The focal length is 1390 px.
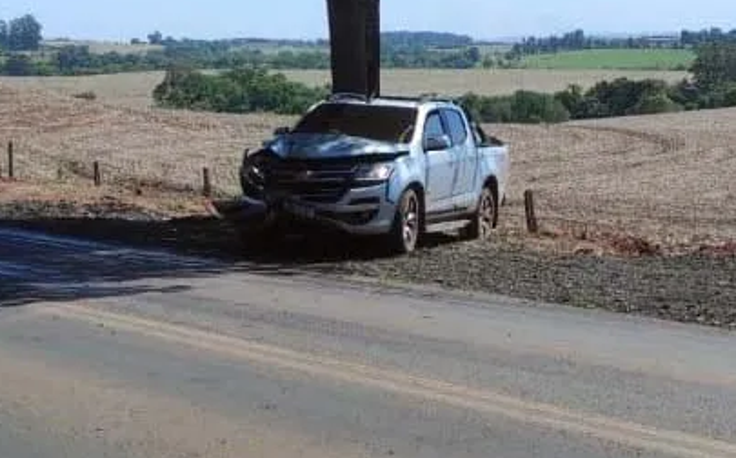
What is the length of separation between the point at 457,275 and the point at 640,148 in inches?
1309

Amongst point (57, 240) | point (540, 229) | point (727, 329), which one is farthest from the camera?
point (540, 229)

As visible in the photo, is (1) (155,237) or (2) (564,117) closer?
(1) (155,237)

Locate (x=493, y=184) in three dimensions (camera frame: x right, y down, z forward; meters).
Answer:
(1.70, -0.60, 18.75)

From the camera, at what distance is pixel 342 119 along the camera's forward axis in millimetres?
16816

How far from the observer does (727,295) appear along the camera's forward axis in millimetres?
12368

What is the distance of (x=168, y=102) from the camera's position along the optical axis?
71.2 metres

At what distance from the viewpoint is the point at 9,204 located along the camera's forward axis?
22.1 meters

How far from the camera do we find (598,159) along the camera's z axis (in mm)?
42669

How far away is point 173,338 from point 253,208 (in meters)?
5.71

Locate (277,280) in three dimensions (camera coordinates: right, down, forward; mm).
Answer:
(-887, 505, 13589)

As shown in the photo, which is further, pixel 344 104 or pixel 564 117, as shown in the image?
pixel 564 117

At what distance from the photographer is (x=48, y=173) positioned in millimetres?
36672

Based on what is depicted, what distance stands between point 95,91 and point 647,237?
5715 centimetres

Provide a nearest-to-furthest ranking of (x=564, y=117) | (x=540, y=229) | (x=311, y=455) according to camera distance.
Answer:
(x=311, y=455)
(x=540, y=229)
(x=564, y=117)

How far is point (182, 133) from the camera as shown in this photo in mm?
49998

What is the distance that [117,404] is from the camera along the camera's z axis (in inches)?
317

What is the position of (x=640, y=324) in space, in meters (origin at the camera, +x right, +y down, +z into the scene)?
(2.15, 0.75, 10.91)

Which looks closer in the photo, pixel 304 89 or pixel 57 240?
pixel 57 240

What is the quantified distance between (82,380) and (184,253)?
24.1 feet

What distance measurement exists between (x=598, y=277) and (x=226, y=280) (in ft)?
12.1

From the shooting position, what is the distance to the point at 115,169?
3866cm

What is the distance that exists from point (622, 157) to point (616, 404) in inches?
1422
